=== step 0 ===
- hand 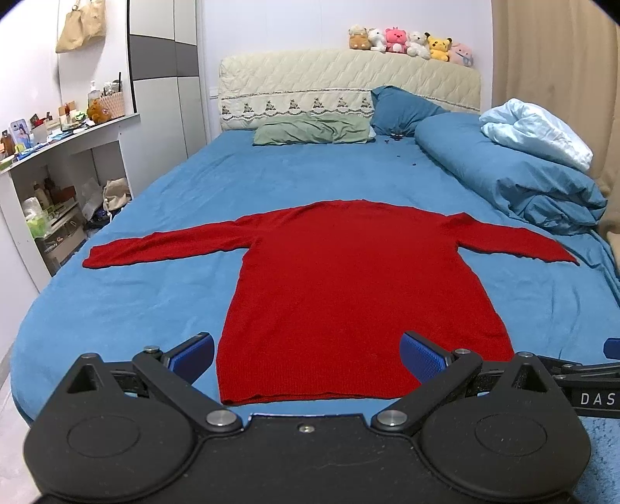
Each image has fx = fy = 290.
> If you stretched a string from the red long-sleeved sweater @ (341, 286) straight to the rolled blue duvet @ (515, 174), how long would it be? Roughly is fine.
The actual distance between the red long-sleeved sweater @ (341, 286) and the rolled blue duvet @ (515, 174) is close to 655 mm.
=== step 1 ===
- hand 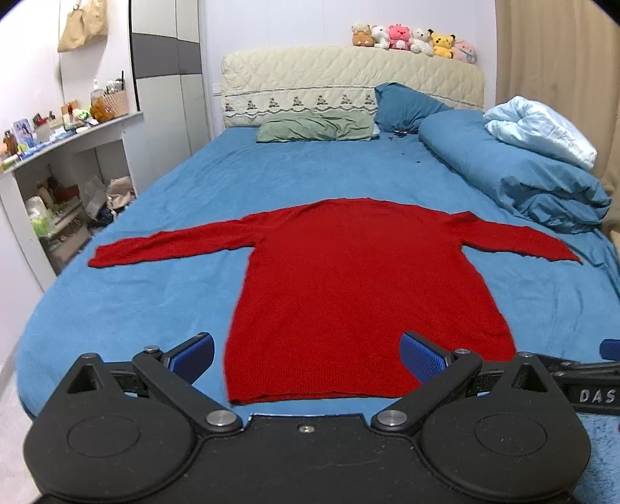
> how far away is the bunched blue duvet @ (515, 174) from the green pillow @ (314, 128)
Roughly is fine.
Going straight from the green pillow @ (314, 128) to the bunched blue duvet @ (515, 174) covers 1054 mm.
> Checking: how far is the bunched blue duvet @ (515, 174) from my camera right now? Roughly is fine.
The bunched blue duvet @ (515, 174) is at a depth of 633 mm.
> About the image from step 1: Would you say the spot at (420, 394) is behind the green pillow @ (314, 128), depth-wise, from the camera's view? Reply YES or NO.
NO
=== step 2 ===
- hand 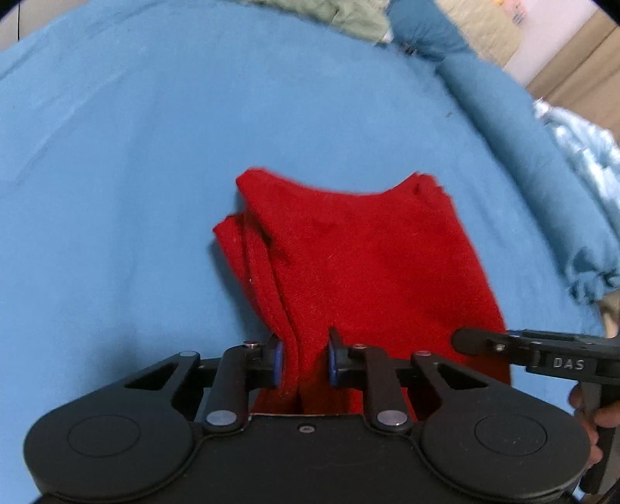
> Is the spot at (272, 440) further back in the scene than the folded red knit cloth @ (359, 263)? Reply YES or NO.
NO
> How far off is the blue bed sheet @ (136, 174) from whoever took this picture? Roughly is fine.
From the viewpoint of this photo, the blue bed sheet @ (136, 174) is 181 mm away.
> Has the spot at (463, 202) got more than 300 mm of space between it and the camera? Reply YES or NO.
YES
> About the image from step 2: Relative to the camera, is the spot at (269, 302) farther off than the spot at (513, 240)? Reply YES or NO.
NO
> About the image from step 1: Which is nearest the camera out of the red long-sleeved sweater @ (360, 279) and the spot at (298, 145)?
Between the red long-sleeved sweater @ (360, 279) and the spot at (298, 145), the one closer to the camera is the red long-sleeved sweater @ (360, 279).
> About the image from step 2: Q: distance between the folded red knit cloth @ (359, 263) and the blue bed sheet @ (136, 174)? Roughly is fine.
The distance separating the folded red knit cloth @ (359, 263) and the blue bed sheet @ (136, 174) is roughly 179 mm.
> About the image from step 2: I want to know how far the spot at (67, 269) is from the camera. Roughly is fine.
The estimated depth of the spot at (67, 269) from the camera is 131 mm.
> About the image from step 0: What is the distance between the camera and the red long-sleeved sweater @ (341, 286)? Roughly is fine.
The red long-sleeved sweater @ (341, 286) sits 457 mm from the camera.
